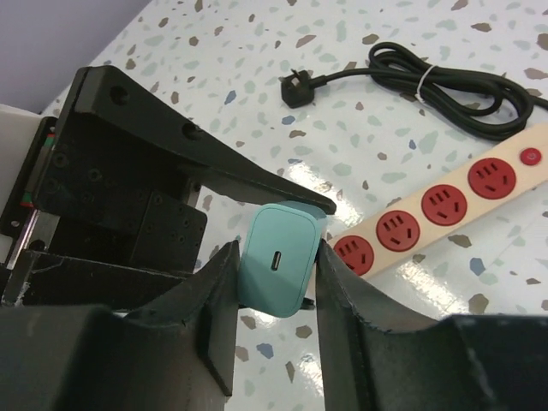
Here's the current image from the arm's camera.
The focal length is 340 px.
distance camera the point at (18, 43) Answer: 49.7 cm
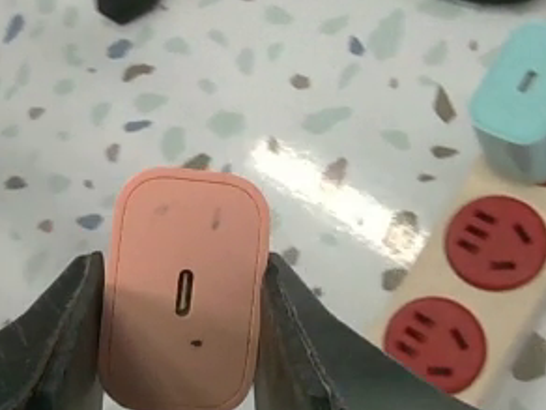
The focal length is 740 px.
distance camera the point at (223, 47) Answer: 39.3 cm
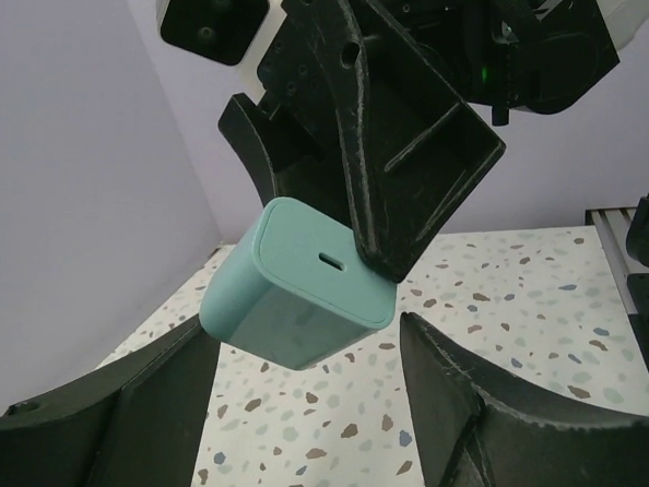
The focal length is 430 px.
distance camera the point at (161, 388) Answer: 9.5 cm
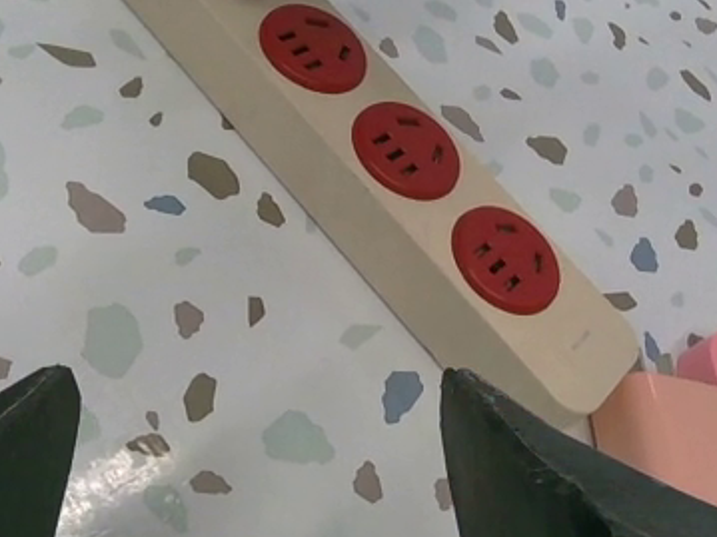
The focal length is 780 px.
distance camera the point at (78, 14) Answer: 25.2 cm
